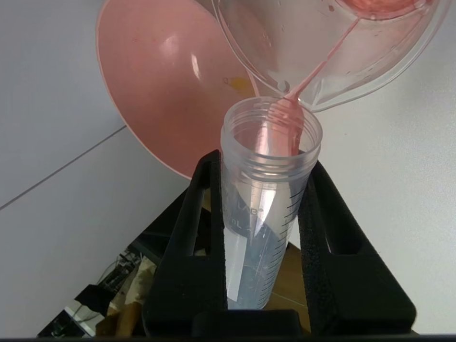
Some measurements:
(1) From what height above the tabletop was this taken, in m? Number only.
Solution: 0.22
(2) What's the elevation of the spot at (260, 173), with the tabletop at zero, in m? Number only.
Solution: 0.15
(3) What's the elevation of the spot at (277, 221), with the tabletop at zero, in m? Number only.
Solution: 0.15
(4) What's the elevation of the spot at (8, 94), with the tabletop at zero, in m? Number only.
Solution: 0.13
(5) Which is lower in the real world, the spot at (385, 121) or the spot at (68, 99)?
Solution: spot at (385, 121)
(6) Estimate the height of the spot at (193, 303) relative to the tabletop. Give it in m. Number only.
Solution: 0.20
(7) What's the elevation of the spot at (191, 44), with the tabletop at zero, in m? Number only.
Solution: 0.02
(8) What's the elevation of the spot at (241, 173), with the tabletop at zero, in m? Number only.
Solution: 0.15
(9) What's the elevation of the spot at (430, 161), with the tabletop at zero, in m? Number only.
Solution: 0.00
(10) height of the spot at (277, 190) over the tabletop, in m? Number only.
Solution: 0.15
